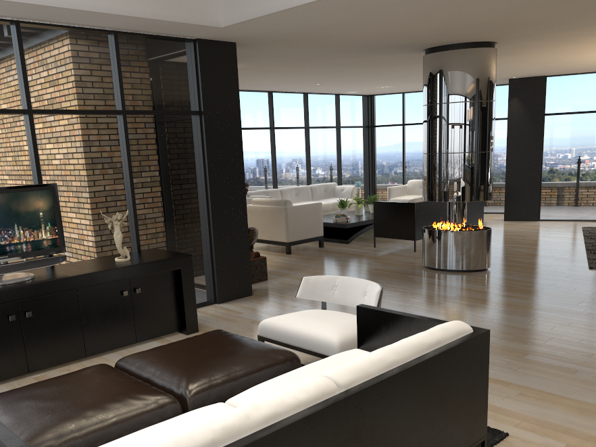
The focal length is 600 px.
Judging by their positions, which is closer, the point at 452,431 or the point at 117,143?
the point at 452,431

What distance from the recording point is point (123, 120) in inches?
225

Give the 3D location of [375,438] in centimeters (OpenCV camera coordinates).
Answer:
(30, 84, 226)

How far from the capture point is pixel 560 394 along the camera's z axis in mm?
3782

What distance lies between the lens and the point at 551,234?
10.2 meters

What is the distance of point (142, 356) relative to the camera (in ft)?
11.5

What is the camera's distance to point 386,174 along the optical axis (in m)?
14.4

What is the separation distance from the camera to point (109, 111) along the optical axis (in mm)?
5608

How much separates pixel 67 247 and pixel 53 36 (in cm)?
180

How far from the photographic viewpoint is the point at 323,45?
6968 mm

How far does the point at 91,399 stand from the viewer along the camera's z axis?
9.42ft

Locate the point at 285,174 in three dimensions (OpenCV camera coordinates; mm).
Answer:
(-260, -1000, 12622)

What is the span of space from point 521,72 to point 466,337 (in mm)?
9126

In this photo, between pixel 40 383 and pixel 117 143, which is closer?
pixel 40 383

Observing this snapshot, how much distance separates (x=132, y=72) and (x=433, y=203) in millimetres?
5223

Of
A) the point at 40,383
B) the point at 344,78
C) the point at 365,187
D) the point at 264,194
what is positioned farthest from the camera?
the point at 365,187

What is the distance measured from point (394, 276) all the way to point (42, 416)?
5396 mm

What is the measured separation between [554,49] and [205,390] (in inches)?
280

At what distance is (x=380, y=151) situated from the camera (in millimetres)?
14355

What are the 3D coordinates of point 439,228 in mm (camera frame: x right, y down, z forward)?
(1841, 65, 7785)

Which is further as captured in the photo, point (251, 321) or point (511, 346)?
point (251, 321)

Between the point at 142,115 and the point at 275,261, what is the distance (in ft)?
11.7

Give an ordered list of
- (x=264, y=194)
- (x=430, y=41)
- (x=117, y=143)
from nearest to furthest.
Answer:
1. (x=117, y=143)
2. (x=430, y=41)
3. (x=264, y=194)
